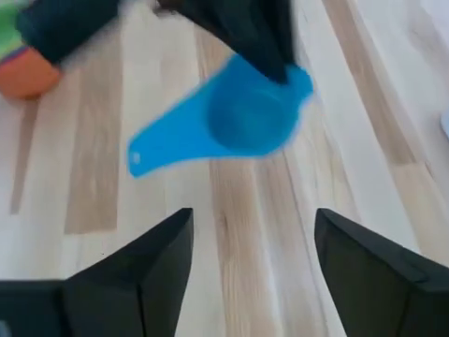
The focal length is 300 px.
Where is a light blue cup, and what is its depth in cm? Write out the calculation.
Pixel: (235, 121)
Edge pixels: (194, 93), (246, 156)
Apparent size = √((246 − 194)² + (156 − 93)²) = 82 px
True size ≈ 4.5 cm
Distance = focal length × true size ÷ apparent size = 300 × 4.5 ÷ 82 = 16.5 cm
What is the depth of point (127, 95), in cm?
33.7
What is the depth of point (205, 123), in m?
0.168
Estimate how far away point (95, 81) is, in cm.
34.5
